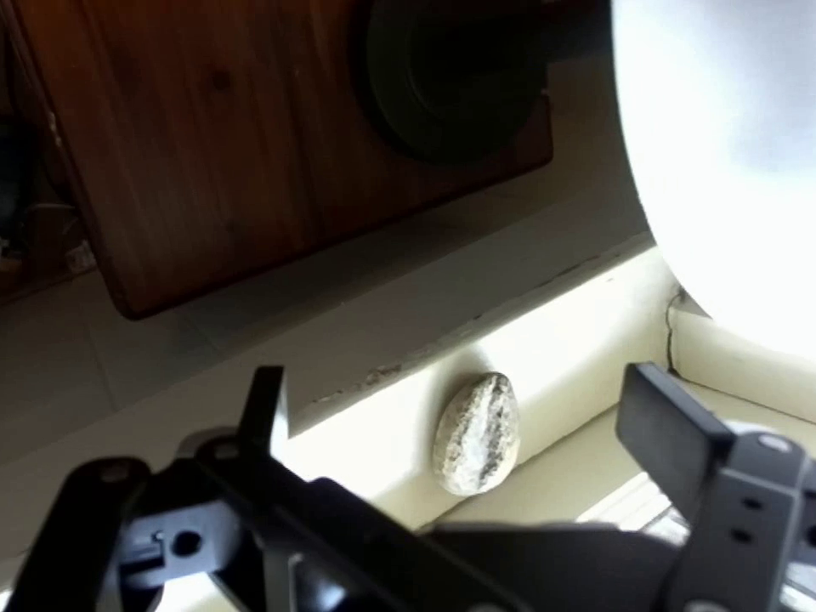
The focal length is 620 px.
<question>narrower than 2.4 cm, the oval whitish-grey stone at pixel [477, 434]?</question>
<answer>No</answer>
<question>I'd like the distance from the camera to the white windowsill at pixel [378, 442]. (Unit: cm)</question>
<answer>Roughly 28.1 cm from the viewpoint.</answer>
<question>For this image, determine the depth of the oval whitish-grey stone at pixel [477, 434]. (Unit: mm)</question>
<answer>Close to 272 mm.</answer>
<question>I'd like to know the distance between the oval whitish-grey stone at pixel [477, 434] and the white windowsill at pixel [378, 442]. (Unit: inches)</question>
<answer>Roughly 1.7 in.</answer>
